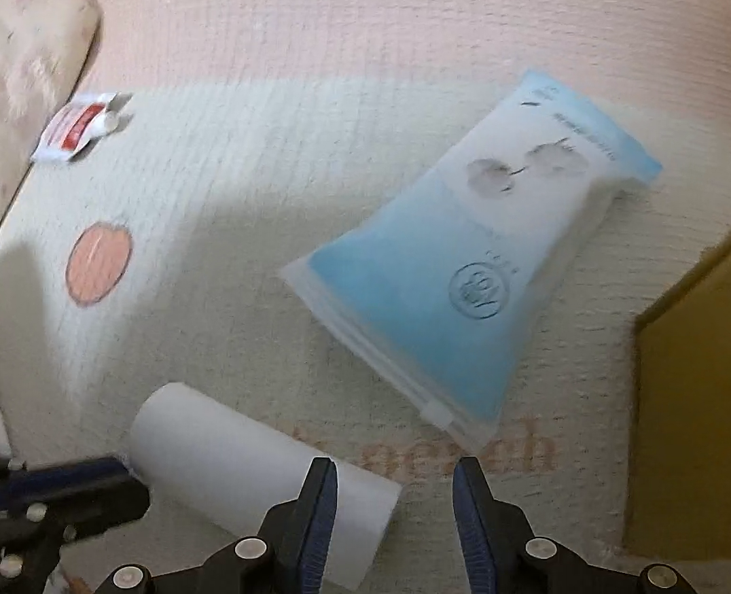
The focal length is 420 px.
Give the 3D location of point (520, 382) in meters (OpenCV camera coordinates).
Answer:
(0.064, 0.034, 0.162)

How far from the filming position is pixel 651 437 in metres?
0.134

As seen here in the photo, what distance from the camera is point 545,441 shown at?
0.492 feet

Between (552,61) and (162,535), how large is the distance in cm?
35.9

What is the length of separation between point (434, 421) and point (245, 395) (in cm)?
8.1

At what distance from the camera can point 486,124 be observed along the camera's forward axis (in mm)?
167

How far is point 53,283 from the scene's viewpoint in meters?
0.211

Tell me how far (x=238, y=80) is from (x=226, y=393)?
21.6cm

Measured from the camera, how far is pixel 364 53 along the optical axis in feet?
0.821

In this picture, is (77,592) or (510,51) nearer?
(77,592)

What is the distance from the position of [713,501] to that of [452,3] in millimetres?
318

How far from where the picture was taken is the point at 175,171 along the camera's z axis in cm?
23.1

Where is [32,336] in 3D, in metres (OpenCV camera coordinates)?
(-0.206, 0.015, 0.197)

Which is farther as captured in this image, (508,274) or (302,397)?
(302,397)

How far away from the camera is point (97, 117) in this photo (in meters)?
0.254

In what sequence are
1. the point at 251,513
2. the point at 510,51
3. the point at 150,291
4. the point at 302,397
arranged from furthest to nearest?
the point at 510,51
the point at 150,291
the point at 302,397
the point at 251,513

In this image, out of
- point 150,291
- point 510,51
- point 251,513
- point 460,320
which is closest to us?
point 251,513

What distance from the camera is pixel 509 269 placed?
0.457 ft

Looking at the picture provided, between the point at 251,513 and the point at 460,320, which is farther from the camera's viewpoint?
the point at 460,320

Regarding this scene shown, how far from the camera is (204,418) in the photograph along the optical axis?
5.34 inches

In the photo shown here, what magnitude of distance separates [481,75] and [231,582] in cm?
28.4

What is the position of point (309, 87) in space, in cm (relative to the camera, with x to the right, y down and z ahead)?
(-3.7, -13.7, 24.6)

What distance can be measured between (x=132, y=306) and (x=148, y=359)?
0.033 m
